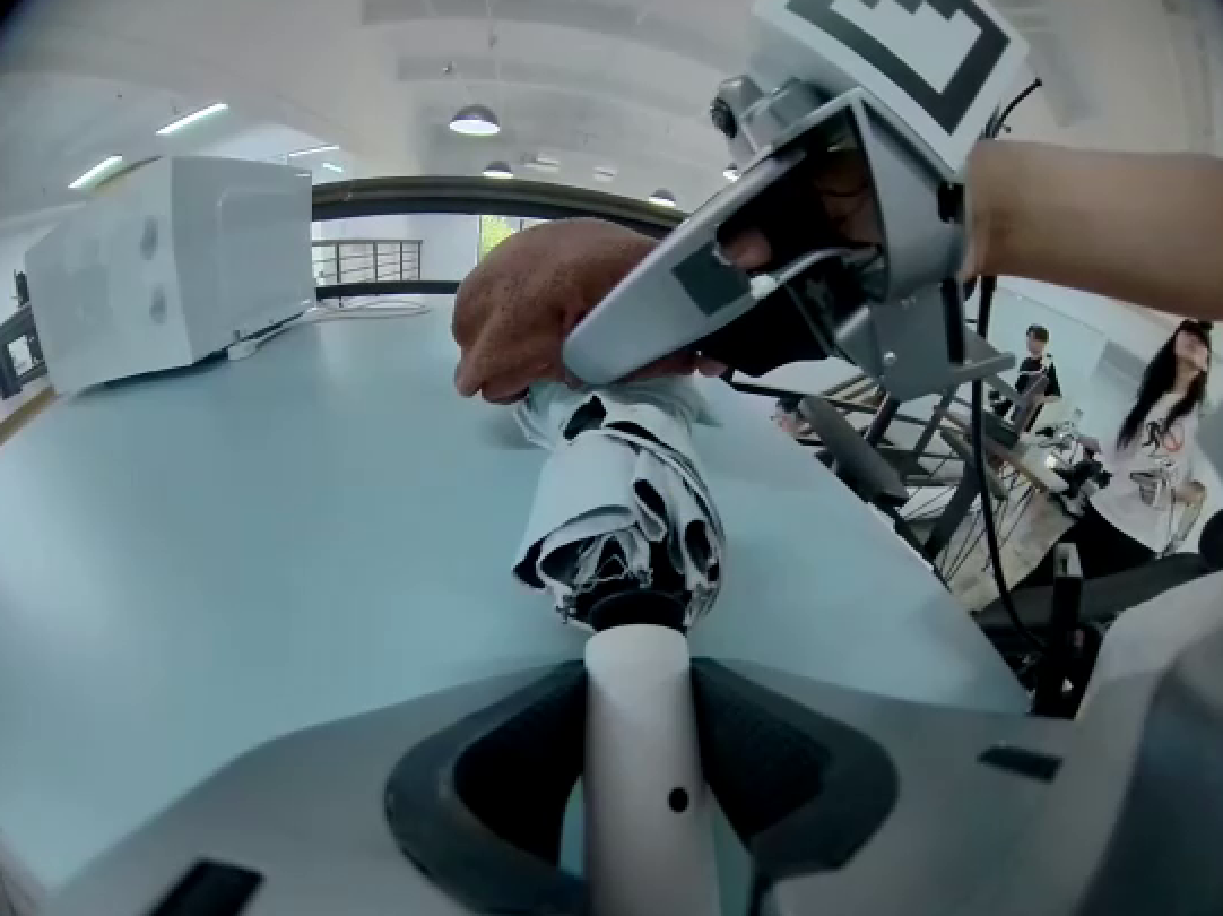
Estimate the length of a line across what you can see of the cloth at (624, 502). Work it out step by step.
Real size ≈ 5.8 cm
Endpoints: (534, 502), (710, 502)
Size in pixels = 710 − 534 = 176 px
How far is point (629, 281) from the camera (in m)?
0.100
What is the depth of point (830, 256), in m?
0.090
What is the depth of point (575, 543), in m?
0.103
